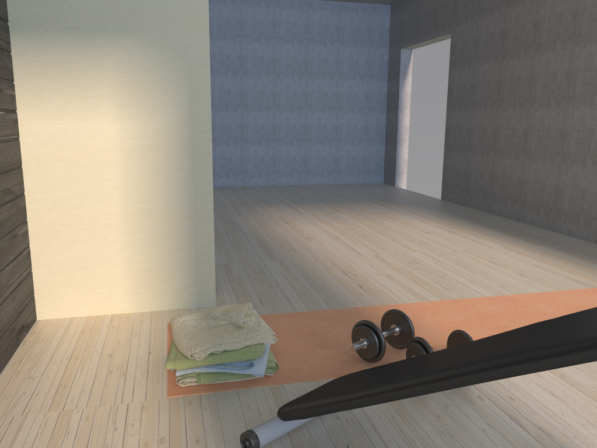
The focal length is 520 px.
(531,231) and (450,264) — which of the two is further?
(531,231)

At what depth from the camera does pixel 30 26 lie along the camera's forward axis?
231 centimetres

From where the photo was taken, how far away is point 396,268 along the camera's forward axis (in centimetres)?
353

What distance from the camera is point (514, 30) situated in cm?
519

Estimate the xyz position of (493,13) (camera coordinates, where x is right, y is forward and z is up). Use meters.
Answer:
(2.08, 5.51, 2.25)

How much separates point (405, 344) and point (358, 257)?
1612mm

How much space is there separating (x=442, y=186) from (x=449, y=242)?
2553 millimetres

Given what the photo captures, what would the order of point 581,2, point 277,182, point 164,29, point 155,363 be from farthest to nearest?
1. point 277,182
2. point 581,2
3. point 164,29
4. point 155,363

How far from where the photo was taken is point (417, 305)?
9.19ft

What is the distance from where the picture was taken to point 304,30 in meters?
7.76

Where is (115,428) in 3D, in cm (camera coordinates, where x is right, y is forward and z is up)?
(-59, 166, -66)

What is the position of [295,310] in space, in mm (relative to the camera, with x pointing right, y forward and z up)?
(-14, 2716, -455)

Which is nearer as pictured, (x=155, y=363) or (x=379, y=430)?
(x=379, y=430)

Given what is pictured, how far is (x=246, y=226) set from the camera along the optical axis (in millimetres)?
4889

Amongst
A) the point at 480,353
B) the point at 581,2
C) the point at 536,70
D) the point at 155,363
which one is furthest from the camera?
the point at 536,70

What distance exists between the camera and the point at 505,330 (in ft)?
8.11

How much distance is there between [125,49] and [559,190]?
3.92 meters

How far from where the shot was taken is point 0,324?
2027 millimetres

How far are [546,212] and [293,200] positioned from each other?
294 centimetres

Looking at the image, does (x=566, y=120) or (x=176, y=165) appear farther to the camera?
(x=566, y=120)

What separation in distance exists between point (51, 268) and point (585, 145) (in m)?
4.16

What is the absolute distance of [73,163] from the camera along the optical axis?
97.1 inches

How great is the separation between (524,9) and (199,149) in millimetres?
4022
